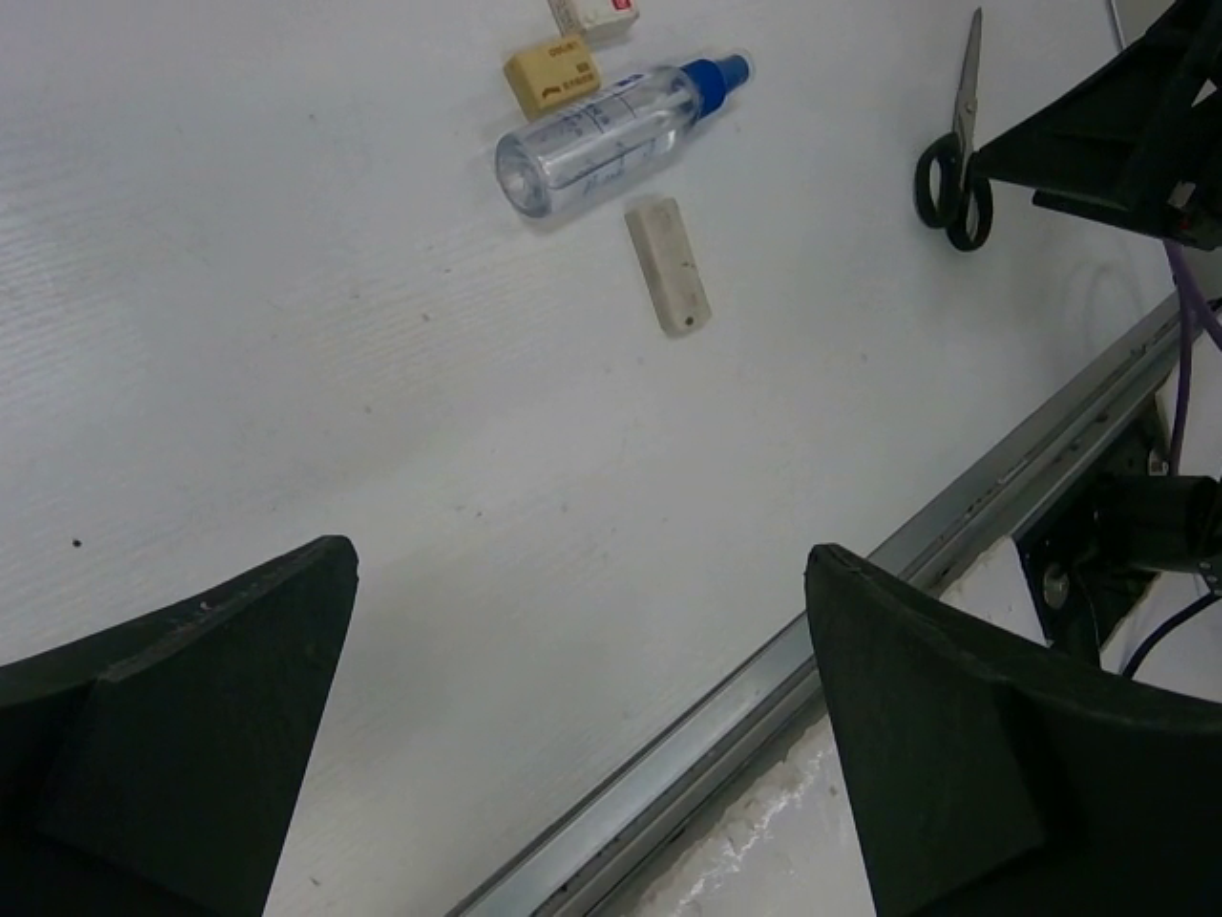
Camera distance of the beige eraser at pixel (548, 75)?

28.2 centimeters

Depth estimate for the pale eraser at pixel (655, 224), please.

30.8 centimeters

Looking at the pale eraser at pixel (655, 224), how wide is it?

2.2 centimeters

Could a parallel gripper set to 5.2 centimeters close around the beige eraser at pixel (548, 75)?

yep

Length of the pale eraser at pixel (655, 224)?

5.5 centimeters

